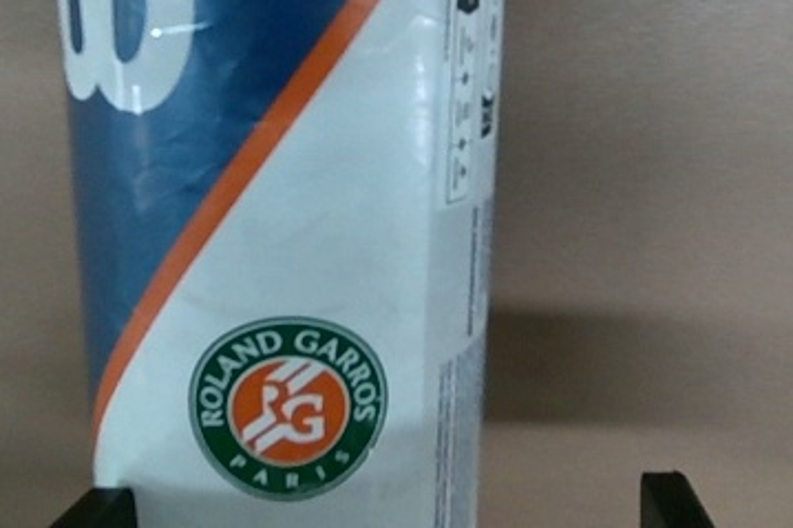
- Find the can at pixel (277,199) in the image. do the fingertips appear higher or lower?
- Lower
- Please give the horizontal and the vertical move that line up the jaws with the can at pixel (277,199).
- Left 0.5 inches, up 2.4 inches
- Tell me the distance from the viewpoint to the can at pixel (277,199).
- 4.6 inches
